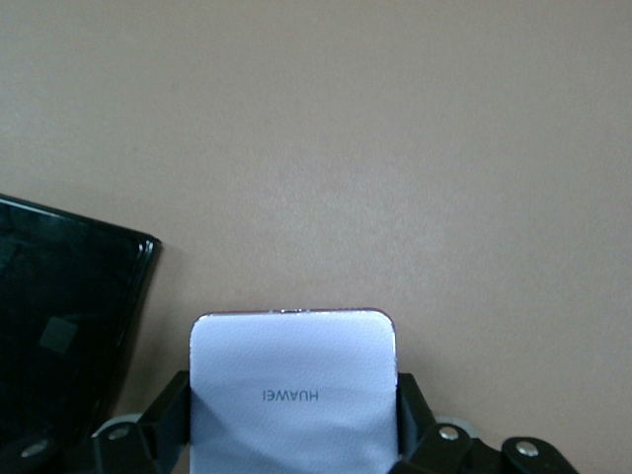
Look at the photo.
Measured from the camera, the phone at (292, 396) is 0.132 metres away.
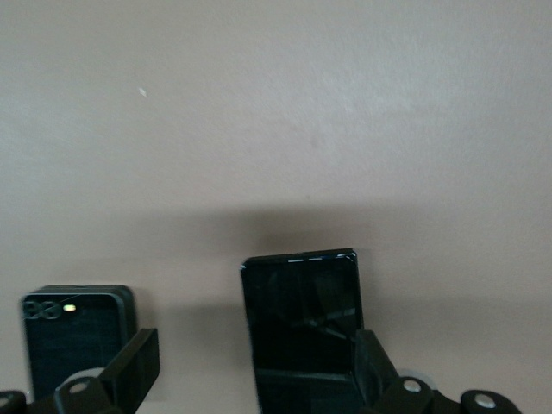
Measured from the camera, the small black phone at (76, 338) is 0.216 metres away.
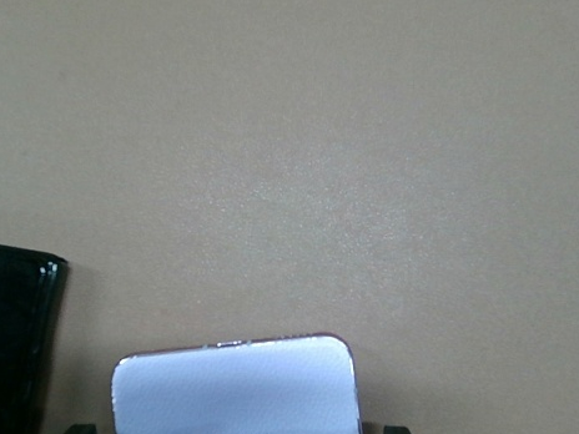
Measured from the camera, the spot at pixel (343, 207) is 0.168 metres away.
